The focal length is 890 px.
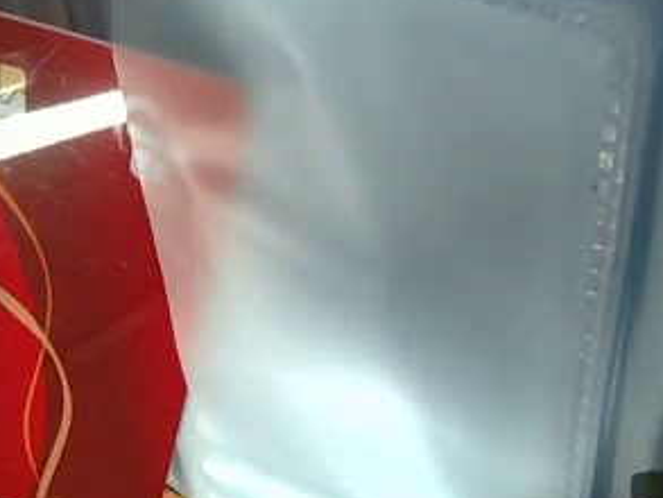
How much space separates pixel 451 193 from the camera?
0.255 ft

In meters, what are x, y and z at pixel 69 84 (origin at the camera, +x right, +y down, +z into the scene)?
(-0.028, -0.017, 0.092)

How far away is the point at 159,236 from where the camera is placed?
0.338ft

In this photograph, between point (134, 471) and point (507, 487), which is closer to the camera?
point (507, 487)

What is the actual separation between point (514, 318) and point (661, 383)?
13 millimetres

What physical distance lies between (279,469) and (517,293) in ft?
0.16

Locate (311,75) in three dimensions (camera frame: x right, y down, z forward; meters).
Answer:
(-0.002, -0.015, 0.081)

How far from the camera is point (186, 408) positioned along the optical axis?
0.396 ft

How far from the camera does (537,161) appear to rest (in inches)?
2.80

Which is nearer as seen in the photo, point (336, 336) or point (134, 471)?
point (336, 336)

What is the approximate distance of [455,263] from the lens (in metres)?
0.08

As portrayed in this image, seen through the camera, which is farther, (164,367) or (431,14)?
(164,367)

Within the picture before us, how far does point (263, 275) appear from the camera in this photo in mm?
97

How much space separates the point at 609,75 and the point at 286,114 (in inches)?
1.23

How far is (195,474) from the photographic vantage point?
130 millimetres

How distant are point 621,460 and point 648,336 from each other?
0.01m

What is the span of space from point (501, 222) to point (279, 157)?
2.3 cm

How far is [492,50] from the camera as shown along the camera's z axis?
0.226 feet

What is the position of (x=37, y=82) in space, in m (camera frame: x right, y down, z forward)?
(-0.031, -0.018, 0.093)

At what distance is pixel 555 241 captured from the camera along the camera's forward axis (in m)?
0.07

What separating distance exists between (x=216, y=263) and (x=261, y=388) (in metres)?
0.02

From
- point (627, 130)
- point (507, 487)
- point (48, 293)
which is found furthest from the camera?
point (48, 293)

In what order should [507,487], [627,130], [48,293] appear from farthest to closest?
[48,293]
[507,487]
[627,130]
